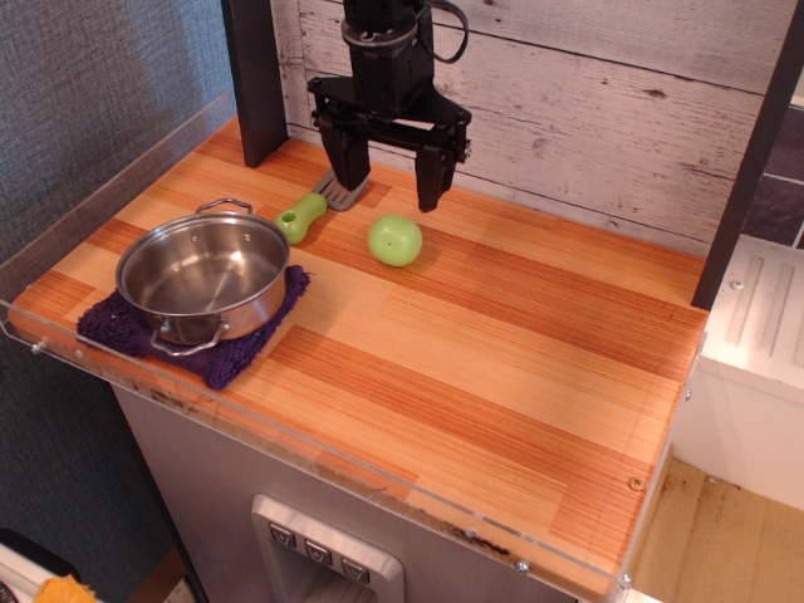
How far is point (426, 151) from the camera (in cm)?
42.5
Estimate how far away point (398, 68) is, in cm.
40.3
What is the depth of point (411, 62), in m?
0.414
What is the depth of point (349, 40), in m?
0.390
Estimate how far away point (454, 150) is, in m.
0.427
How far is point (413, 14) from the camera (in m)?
0.407
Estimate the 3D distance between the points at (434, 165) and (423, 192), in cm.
2.5
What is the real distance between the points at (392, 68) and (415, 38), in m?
0.019
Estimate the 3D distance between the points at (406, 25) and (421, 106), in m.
0.046
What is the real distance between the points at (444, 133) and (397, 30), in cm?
6.3
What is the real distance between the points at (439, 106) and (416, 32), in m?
0.044
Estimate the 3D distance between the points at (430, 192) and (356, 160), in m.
0.060
